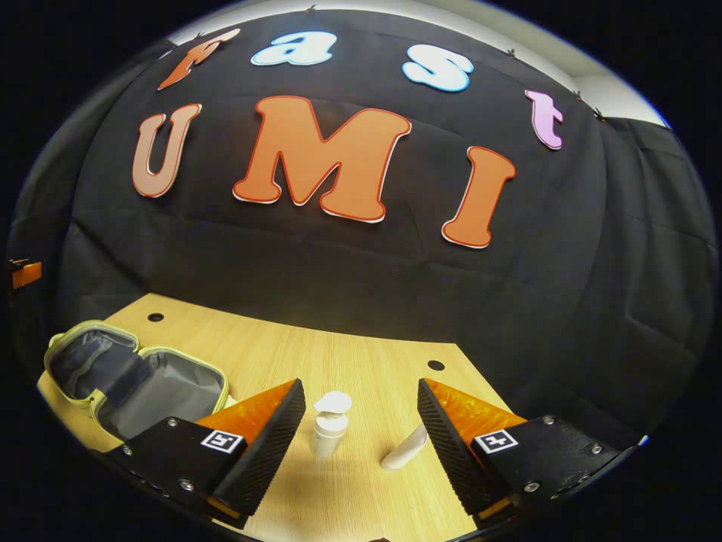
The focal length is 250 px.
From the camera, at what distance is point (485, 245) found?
1.907 ft

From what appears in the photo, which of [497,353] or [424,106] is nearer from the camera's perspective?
[424,106]

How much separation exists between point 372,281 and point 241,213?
0.371m

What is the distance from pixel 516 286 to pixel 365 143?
2.044 ft

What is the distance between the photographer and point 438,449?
0.270 feet

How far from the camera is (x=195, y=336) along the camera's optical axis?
48.9 cm

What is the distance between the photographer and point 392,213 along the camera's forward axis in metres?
0.526

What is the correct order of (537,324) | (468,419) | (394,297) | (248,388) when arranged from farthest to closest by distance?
(537,324) → (394,297) → (248,388) → (468,419)

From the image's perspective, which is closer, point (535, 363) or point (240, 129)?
point (240, 129)

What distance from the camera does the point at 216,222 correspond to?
500 mm

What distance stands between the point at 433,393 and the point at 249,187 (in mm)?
541

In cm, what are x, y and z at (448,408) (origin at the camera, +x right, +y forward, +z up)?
(4.4, 9.7, -7.7)

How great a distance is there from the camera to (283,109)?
402mm

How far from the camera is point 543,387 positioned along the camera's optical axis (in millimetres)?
765

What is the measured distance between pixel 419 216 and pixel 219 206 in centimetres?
46.9

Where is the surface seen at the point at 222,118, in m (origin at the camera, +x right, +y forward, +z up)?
(-0.323, 0.390, 0.414)

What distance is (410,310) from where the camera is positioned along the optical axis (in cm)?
65.8

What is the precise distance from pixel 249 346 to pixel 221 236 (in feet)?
1.030

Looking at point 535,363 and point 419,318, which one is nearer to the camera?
point 419,318

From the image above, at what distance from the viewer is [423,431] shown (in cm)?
22.8

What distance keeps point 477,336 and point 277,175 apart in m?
0.793

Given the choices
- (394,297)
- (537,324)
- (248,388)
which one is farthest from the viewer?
(537,324)

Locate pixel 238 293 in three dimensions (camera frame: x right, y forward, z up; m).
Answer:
(-0.334, 0.601, -0.069)
